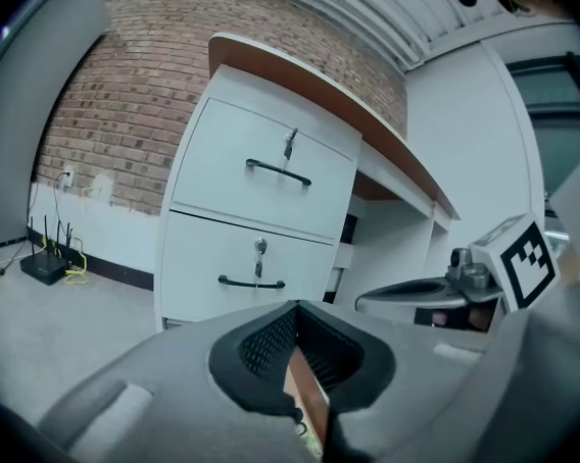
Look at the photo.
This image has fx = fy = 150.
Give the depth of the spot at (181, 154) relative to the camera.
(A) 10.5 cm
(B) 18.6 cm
B
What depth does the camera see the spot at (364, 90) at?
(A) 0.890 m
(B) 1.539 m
A
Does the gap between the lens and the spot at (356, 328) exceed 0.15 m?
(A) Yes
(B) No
B
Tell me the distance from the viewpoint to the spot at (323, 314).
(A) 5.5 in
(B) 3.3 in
B
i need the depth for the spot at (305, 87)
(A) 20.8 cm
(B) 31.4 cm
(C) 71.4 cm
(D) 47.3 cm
A
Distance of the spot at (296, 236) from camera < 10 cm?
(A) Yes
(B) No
B
